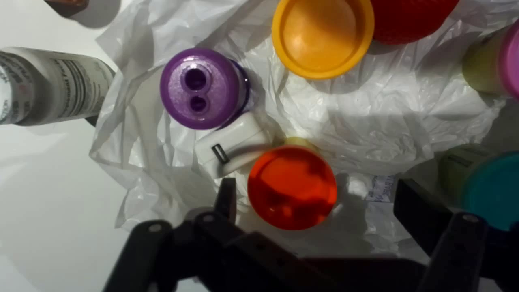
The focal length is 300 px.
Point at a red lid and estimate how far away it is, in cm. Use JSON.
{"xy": [292, 185], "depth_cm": 17.3}
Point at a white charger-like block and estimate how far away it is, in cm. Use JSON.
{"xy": [233, 146], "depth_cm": 17.7}
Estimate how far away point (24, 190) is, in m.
0.27
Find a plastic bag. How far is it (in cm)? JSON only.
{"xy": [399, 110], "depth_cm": 20.0}
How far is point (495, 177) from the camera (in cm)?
15.4
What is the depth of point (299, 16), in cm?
15.2
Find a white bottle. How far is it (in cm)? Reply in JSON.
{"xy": [54, 83], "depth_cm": 17.1}
